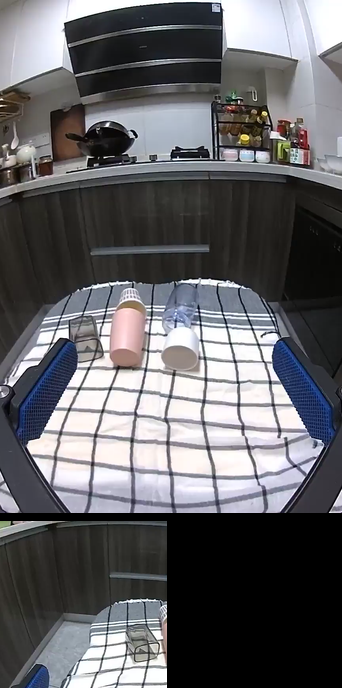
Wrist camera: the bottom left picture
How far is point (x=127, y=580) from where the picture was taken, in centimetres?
That's 113.4 cm.

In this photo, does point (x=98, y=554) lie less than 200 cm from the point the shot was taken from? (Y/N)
Y

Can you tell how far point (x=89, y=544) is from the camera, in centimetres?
Close to 110.8 cm.

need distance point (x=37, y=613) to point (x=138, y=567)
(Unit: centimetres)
Approximately 68.8 cm.

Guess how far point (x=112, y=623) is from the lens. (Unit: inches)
Roughly 22.9 in from the viewpoint.

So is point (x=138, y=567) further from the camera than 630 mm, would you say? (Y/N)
Y

